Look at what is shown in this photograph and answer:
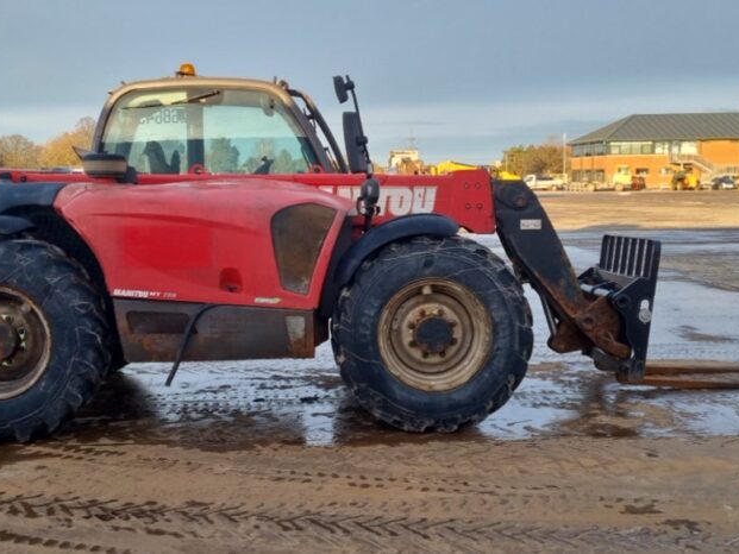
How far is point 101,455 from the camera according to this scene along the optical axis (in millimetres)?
4165

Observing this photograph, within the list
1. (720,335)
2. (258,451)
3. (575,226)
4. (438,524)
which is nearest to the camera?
(438,524)

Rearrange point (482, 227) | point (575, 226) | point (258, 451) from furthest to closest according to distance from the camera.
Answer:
point (575, 226) > point (482, 227) > point (258, 451)

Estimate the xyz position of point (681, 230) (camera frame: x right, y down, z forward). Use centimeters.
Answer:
(875, -132, 2405)

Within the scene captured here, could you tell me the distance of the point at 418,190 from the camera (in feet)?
16.4

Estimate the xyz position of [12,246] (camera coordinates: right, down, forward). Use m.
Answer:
(-1.84, -0.16, 4.26)

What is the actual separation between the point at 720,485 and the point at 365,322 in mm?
1808

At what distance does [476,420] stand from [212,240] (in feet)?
5.49

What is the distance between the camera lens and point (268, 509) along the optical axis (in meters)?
3.53

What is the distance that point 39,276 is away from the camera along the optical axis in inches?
165

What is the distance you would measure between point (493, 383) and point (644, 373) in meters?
1.49

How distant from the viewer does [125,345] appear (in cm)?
436

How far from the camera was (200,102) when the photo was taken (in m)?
5.40

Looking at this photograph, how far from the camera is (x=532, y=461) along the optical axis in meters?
4.14

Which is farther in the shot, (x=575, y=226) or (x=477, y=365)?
(x=575, y=226)

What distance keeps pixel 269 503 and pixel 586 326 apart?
7.65 feet

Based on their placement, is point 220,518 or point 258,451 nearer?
point 220,518

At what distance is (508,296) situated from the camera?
14.6ft

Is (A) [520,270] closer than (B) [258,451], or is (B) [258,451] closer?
(B) [258,451]

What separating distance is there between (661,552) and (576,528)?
13.0 inches

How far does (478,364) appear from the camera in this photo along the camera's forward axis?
447cm

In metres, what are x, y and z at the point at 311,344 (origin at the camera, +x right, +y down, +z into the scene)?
(-0.31, 0.36, 4.44)

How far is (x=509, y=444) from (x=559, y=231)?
1988 centimetres
